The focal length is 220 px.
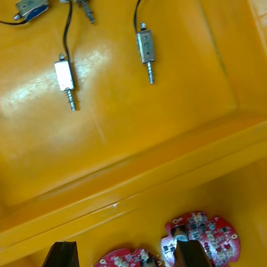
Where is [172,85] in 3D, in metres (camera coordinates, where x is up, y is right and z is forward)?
(0.052, 0.042, 0.242)

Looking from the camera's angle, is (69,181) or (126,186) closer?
(126,186)

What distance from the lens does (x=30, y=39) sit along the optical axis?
0.767ft

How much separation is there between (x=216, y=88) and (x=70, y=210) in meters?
0.196

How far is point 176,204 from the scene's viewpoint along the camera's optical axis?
0.840 feet

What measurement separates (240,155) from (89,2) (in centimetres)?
21.1

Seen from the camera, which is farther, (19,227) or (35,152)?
(35,152)

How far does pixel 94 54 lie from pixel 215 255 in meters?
0.268

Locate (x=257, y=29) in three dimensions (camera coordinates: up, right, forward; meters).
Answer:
(0.082, 0.097, 0.176)

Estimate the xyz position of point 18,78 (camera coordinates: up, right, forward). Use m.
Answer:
(0.060, -0.126, 0.238)

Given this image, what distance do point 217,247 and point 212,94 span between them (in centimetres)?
17.5

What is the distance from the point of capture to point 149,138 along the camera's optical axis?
0.248 metres

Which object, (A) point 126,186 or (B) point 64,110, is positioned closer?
(A) point 126,186

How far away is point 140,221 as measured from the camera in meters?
0.258

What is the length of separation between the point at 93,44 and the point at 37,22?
63 mm

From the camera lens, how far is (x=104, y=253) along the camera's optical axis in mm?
262

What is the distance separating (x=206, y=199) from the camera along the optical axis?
0.256m

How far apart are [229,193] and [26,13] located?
29.1 centimetres

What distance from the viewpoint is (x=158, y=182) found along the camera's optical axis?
0.188m

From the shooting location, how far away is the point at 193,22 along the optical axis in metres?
0.235

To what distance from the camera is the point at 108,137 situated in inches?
9.72
